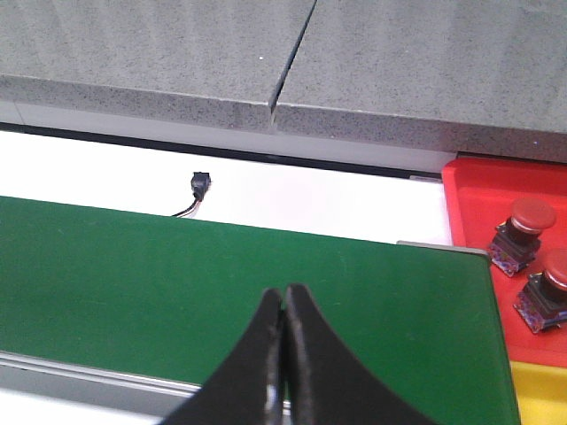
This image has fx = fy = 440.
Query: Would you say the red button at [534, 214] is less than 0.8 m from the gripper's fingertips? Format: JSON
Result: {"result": true}
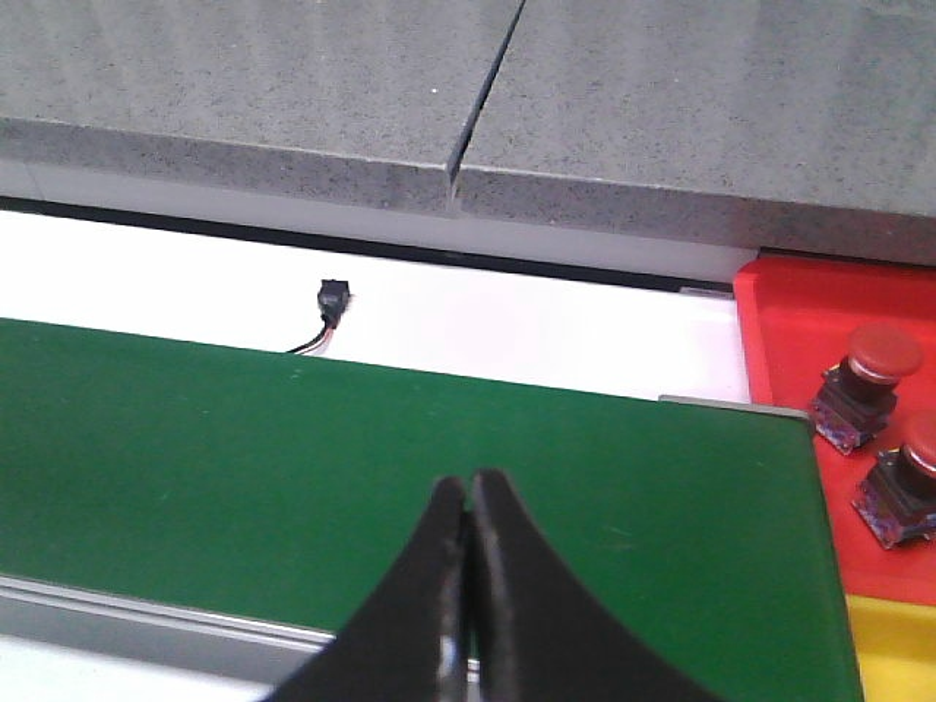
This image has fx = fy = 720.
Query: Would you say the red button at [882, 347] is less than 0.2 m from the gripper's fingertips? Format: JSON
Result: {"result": false}
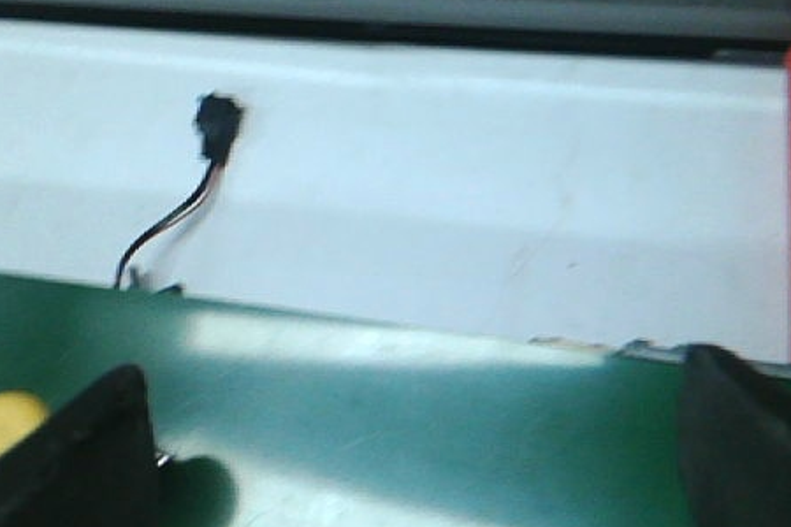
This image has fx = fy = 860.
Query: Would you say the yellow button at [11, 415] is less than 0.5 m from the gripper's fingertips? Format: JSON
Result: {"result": true}
